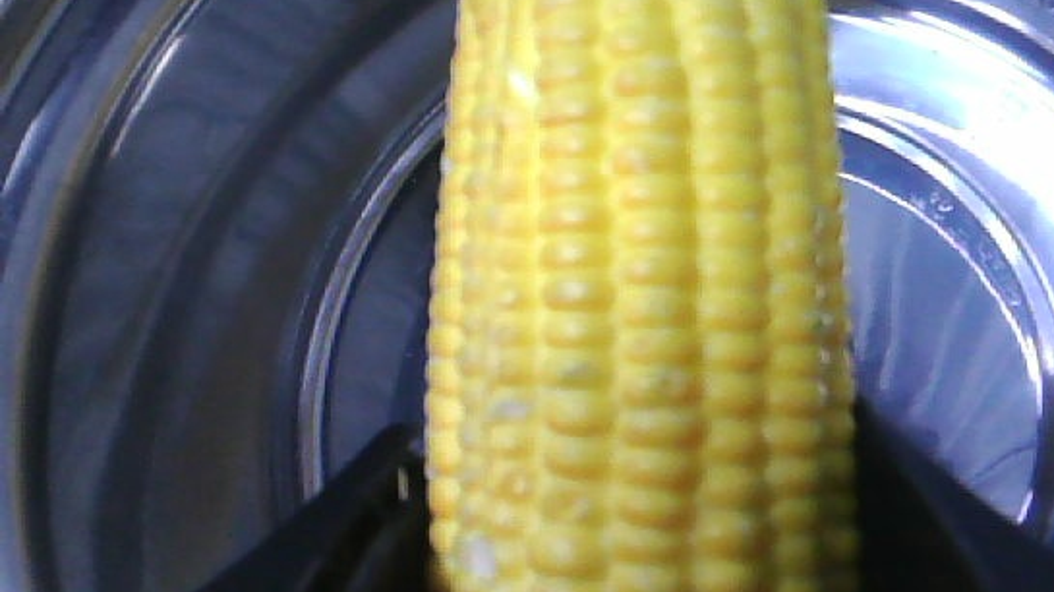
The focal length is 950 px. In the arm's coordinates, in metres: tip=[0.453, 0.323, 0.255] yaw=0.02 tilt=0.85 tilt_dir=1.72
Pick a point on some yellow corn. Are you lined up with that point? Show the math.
Yellow corn: at (641, 231)
Where the gripper would land if lowered straight down: (637, 490)
Error right in the picture ≈ 0.006 m
Error up in the picture ≈ 0.015 m
Picture right, in the arm's axes = (cos(yaw), sin(yaw)) = (cos(0.02), sin(0.02)) = (1.000, 0.020)
Picture up, in the arm's axes = (-sin(yaw), cos(yaw)) = (-0.020, 1.000)
Move = error right × picture right + error up × picture up = 0.006 × (1.000, 0.020) + 0.015 × (-0.020, 1.000) = (0.006, 0.015) m
Target = tip + move = (0.453, 0.323) + (0.006, 0.015) = (0.459, 0.338) m
Length of the move = √(0.006² + 0.015²) = 0.016 m
Lined up (within 0.02 m)? 0.016 < 0.02, so yes
